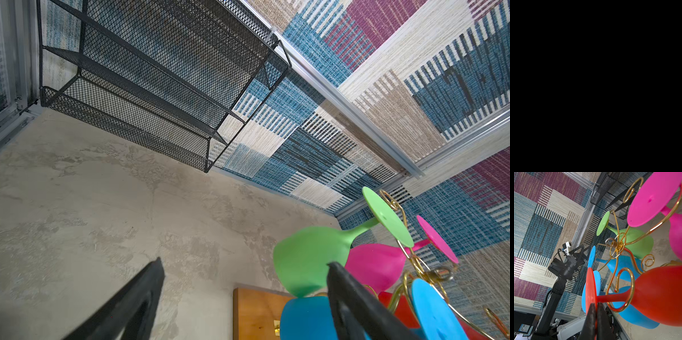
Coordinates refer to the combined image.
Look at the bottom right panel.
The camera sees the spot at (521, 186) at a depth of 24.7 in.
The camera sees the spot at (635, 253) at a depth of 12.1 in.
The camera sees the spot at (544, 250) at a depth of 28.6 in.
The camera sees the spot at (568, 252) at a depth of 19.5 in.
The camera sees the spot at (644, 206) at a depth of 5.0 in.
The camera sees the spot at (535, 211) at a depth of 26.4 in.
